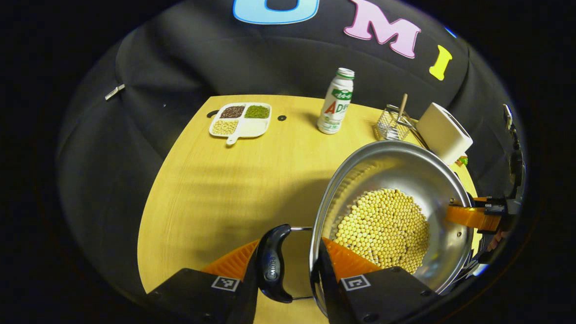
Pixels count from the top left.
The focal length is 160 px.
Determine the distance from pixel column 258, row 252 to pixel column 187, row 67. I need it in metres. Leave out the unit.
0.672
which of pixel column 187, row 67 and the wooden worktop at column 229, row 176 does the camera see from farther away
pixel column 187, row 67
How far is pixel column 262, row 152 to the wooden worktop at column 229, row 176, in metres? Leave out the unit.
0.100
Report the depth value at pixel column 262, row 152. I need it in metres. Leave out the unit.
0.362
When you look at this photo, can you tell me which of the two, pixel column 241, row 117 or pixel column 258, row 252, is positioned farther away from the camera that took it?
pixel column 241, row 117
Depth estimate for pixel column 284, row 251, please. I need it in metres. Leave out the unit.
0.221
